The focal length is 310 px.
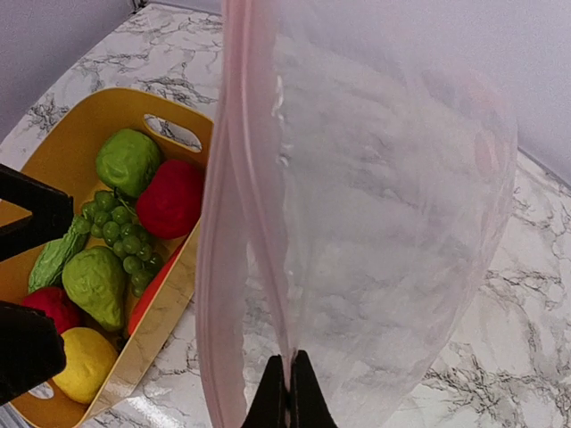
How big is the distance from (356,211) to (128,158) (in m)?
0.260

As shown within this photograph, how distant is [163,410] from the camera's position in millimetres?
260

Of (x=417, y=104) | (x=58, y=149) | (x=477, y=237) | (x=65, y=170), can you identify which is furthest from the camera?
(x=417, y=104)

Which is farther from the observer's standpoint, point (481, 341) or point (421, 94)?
point (421, 94)

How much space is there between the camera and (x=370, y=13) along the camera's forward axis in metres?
0.388

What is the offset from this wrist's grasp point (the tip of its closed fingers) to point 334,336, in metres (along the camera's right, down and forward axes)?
(0.056, 0.076, 0.200)

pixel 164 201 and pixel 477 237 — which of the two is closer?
pixel 164 201

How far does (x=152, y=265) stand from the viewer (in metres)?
0.298

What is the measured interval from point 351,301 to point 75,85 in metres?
0.576

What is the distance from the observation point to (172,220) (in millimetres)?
280

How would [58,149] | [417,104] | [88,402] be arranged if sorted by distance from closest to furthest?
[88,402]
[58,149]
[417,104]

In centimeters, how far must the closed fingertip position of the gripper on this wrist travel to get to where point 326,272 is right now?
23.4

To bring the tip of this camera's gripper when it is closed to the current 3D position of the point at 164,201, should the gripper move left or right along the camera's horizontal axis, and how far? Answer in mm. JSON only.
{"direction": "left", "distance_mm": 108}

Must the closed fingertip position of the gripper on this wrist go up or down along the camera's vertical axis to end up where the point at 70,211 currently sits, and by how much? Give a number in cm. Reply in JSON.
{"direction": "up", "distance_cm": 5.2}

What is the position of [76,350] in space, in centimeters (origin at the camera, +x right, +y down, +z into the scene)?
(-18.1, 12.5, 21.5)

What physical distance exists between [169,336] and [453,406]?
1.064ft

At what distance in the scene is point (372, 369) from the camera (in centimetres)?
27.7

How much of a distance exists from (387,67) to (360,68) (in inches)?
1.67

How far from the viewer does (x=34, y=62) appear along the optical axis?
43.4 centimetres

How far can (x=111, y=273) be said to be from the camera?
10.32 inches

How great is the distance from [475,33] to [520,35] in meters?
0.068

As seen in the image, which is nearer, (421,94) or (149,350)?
(149,350)

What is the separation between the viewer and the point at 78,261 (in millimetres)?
253

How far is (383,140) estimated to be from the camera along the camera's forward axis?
38.7 cm

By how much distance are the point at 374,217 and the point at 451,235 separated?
10.2 centimetres

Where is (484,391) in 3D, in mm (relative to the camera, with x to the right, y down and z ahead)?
(242, 211, 260)

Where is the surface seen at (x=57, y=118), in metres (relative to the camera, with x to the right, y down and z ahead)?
(-0.381, -0.161, 0.420)
